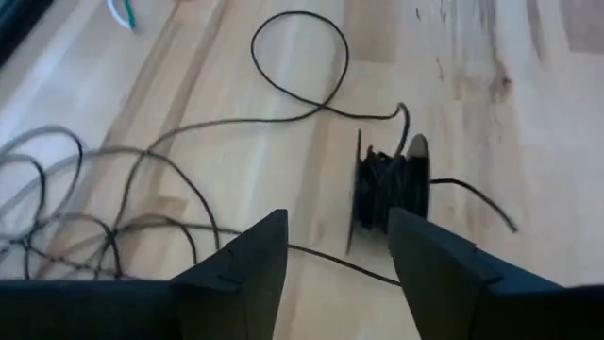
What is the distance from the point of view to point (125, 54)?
11.00 inches

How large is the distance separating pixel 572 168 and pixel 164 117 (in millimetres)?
292

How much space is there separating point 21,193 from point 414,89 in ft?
0.999

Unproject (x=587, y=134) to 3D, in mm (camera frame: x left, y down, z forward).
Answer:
(-191, -26, 204)

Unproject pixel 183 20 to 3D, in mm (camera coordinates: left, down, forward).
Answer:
(117, -147, 293)

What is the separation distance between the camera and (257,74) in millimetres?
254

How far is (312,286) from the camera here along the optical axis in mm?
179

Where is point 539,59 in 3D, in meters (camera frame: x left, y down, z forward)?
(-0.181, -0.088, 0.233)

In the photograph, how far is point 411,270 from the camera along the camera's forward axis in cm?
8.2

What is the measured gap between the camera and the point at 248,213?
202 millimetres

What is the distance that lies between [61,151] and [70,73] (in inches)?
3.41

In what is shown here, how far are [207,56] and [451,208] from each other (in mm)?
232

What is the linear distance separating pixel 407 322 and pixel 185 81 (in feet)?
0.794

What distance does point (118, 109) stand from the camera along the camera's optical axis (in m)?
0.251

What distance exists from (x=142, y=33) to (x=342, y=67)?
0.197 metres

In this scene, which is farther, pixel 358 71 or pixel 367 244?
pixel 358 71

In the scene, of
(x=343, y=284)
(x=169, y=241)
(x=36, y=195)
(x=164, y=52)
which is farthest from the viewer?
(x=164, y=52)

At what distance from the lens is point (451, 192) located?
7.73 inches

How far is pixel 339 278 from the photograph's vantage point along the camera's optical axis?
0.589 feet

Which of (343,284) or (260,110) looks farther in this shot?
(260,110)

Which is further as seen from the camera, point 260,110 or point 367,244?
point 260,110

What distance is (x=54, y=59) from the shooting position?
285 millimetres

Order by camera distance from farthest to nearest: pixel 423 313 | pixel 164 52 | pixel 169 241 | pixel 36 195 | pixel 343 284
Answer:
pixel 164 52
pixel 36 195
pixel 169 241
pixel 343 284
pixel 423 313
